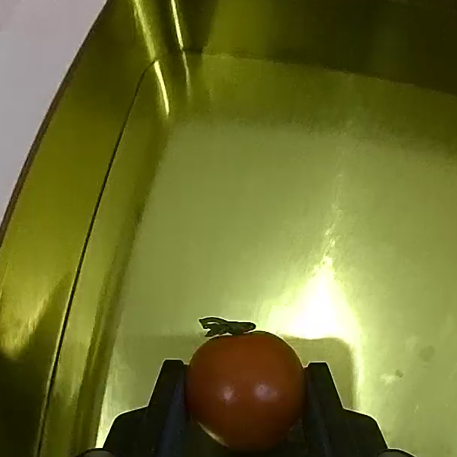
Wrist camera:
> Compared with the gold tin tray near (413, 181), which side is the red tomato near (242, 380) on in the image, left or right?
Left.
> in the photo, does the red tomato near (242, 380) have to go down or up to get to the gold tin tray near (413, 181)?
Up.
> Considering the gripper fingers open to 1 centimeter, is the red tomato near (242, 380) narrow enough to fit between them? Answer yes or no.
No.
